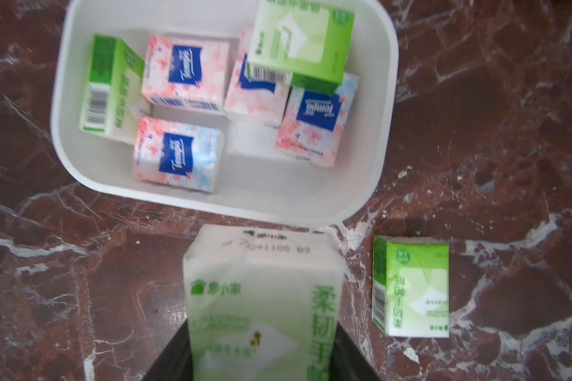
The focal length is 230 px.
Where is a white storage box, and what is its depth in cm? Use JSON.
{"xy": [60, 105], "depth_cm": 17.4}
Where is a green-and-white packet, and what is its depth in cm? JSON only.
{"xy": [264, 282], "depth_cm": 7.1}
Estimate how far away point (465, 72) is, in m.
0.219
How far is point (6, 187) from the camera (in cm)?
24.3
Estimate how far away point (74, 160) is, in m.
0.176
